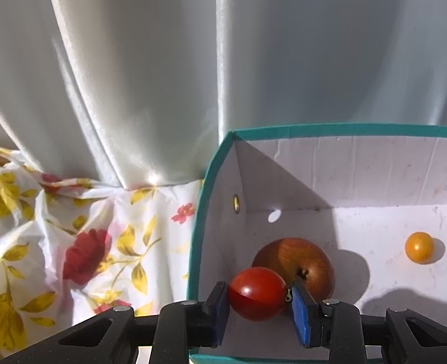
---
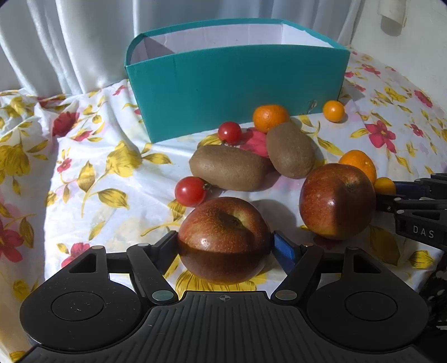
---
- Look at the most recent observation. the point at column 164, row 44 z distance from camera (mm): 312
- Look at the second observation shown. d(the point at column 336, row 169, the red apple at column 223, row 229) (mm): 102
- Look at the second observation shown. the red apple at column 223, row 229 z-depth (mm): 125
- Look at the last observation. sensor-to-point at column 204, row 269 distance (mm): 124
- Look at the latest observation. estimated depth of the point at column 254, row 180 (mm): 187
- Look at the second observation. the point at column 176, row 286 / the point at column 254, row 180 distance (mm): 112
